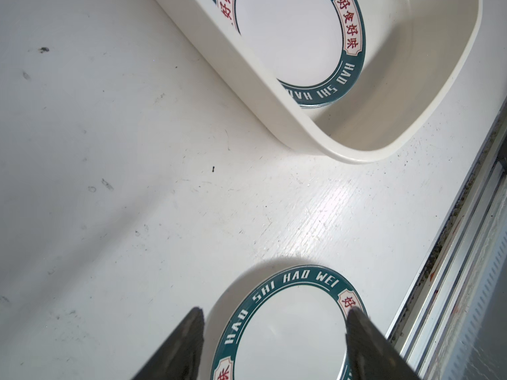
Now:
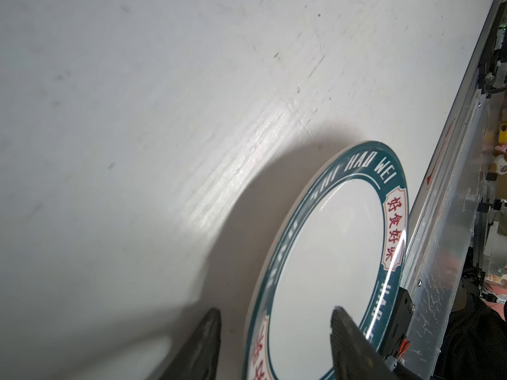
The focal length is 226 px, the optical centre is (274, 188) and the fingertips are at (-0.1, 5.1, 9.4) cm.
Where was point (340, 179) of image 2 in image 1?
[281, 286]
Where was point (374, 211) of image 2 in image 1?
[330, 306]
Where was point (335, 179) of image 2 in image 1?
[276, 287]
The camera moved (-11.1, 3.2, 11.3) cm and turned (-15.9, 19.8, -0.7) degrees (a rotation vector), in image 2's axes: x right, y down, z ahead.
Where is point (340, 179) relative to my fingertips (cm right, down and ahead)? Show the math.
Match in image 1: (281, 286)
Lens distortion: small
Without the rotation = (281, 286) rotated by (15.9, -19.8, 0.7) degrees = (202, 220)
Disparity in x = 202 - 340 = -138 px
Pixels from centre = 202 - 274 = -72 px
Depth = (focal length * move right - pixels from centre * move ahead) / disparity = (226 * (-11.1) - (-72) * 11.3) / (-138) = (-2508.6 - (-813.6)) / (-138) = -1695 / (-138) = 12.3 cm
Right of the camera = (x - centre x) * depth / focal length = (340 - 274) * 12.3 / 226 = 3.6 cm
Down from the camera = (y - centre y) * depth / focal length = (179 - 188) * 12.3 / 226 = -0.5 cm
From the fingertips = (right, down, depth) - fingertips = (3.6, -0.5, 12.3) - (-0.1, 5.1, 9.4) = (3.7, -5.6, 2.9) cm
Is that point where the fingertips would close? no
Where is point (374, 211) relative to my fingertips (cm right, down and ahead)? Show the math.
Match in image 1: (330, 306)
Lens distortion: small
Without the rotation = (330, 306) rotated by (15.9, -19.8, 0.7) degrees = (248, 233)
Disparity in x = 248 - 374 = -126 px
Pixels from centre = 248 - 274 = -26 px
Depth = (focal length * move right - pixels from centre * move ahead) / disparity = (226 * (-11.1) - (-26) * 11.3) / (-126) = (-2508.6 - (-293.8)) / (-126) = -2214.8 / (-126) = 17.6 cm
Right of the camera = (x - centre x) * depth / focal length = (374 - 274) * 17.6 / 226 = 7.8 cm
Down from the camera = (y - centre y) * depth / focal length = (211 - 188) * 17.6 / 226 = 1.8 cm
From the fingertips = (right, down, depth) - fingertips = (7.8, 1.8, 17.6) - (-0.1, 5.1, 9.4) = (7.9, -3.3, 8.2) cm
Is that point where the fingertips would close? no
